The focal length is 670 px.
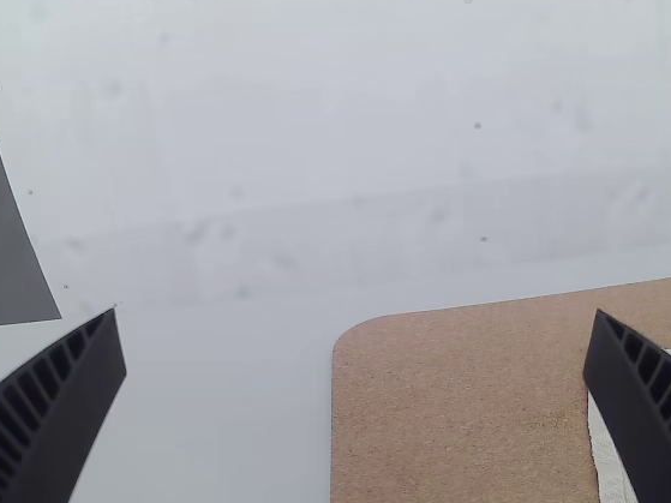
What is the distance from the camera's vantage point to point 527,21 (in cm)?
62.3

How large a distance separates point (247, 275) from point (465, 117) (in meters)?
0.326

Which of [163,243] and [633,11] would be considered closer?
[633,11]

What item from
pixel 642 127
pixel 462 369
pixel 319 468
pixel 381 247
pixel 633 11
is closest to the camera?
pixel 319 468

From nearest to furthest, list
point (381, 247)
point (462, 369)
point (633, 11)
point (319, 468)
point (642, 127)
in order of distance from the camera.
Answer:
1. point (319, 468)
2. point (462, 369)
3. point (633, 11)
4. point (642, 127)
5. point (381, 247)

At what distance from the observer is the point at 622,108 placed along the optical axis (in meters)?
0.673

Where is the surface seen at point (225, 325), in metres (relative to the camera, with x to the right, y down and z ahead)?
(-0.082, 0.055, 0.484)

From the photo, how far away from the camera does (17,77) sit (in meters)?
0.658

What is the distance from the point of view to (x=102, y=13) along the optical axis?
2.033 ft

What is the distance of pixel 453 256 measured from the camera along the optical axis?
0.793 meters

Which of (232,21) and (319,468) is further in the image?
(232,21)

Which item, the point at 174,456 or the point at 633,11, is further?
the point at 633,11

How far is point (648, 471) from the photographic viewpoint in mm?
93

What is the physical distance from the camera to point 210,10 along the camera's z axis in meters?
0.624

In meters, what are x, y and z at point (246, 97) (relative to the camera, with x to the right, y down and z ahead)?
(-0.095, -0.163, 0.682)

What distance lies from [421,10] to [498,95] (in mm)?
127

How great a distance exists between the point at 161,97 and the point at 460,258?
0.400m

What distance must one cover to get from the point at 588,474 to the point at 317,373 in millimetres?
188

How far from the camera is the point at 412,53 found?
0.651 m

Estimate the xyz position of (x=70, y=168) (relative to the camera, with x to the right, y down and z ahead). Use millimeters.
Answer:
(-319, -100, 729)

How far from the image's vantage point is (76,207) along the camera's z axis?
0.760 metres

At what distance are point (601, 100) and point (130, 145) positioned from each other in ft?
1.749
